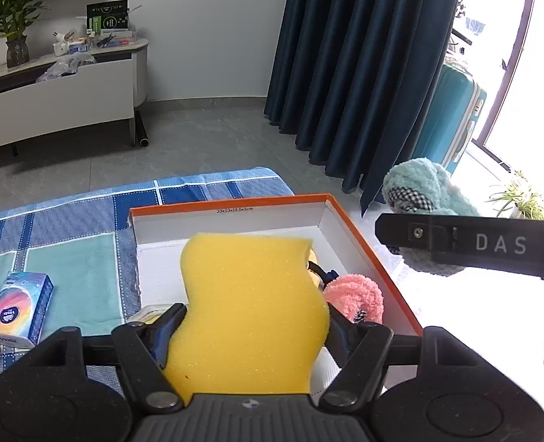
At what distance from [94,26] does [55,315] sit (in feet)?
3.856

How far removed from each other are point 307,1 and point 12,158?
133.6 cm

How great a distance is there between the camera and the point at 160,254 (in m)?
0.255

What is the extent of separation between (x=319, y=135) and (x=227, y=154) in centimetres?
34.8

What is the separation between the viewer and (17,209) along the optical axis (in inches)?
10.37

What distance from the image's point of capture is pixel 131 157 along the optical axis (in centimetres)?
99.7

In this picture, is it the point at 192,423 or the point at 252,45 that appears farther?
the point at 252,45

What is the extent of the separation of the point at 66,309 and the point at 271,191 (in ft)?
0.885

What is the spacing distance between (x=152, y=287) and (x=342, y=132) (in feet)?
2.987

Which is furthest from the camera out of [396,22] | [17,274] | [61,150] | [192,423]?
[61,150]

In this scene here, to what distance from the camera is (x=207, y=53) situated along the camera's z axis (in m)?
1.198

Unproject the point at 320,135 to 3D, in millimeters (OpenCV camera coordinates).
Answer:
(179, -316, 1094)

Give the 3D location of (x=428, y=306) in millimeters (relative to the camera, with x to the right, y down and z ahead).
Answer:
(509, 266, 867)

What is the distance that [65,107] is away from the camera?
0.744 metres

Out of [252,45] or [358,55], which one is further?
[252,45]

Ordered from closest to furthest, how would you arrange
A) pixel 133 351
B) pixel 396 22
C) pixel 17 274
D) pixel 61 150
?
pixel 133 351 → pixel 17 274 → pixel 396 22 → pixel 61 150

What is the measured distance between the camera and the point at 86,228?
0.263m

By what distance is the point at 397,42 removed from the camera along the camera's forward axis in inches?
28.47

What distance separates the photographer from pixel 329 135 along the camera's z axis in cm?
108.0

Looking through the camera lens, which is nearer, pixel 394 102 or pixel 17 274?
pixel 17 274

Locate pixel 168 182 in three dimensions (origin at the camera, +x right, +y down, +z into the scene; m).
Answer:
(-0.122, -0.046, 0.343)

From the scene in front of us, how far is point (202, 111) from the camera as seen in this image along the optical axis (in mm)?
1361

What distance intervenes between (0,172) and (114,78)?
23.99 inches
